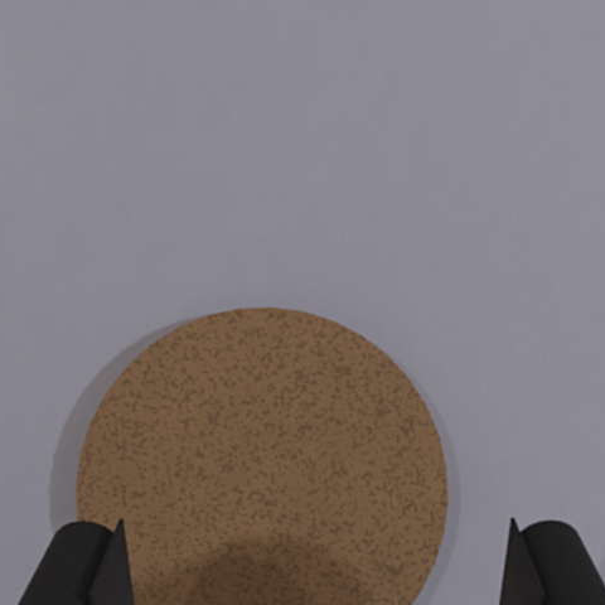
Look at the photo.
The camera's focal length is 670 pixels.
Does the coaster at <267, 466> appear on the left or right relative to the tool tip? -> left
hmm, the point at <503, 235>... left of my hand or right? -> right
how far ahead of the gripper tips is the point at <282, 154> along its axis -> approximately 62 mm
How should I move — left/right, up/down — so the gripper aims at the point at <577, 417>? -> 63 mm to the right and 11 mm up
